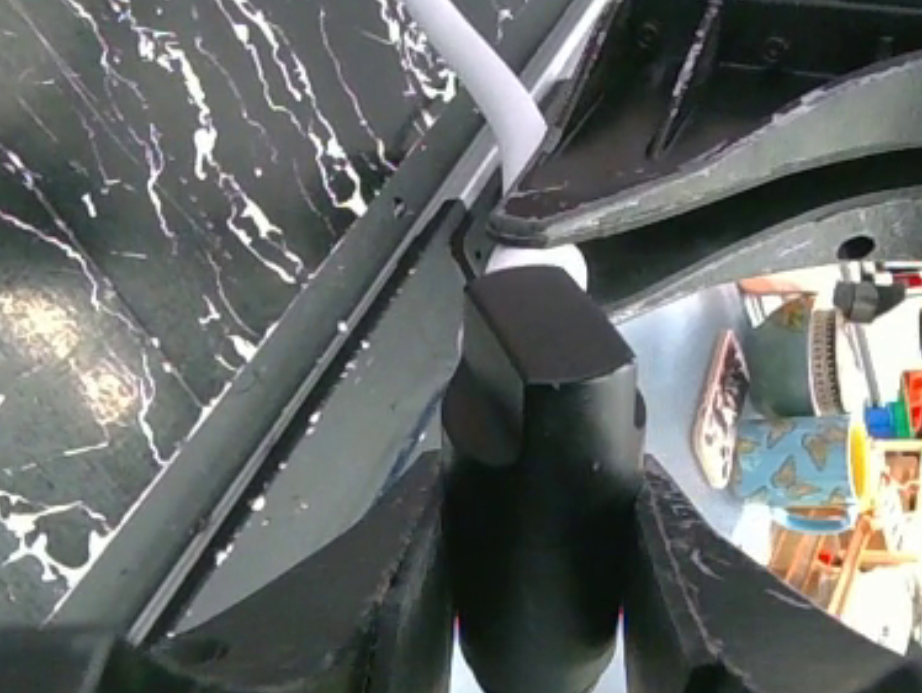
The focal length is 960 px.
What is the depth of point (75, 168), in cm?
33.5
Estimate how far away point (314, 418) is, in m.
0.43
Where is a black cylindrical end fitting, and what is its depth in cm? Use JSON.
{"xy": [541, 410], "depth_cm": 10.4}
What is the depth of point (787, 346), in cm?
95.7
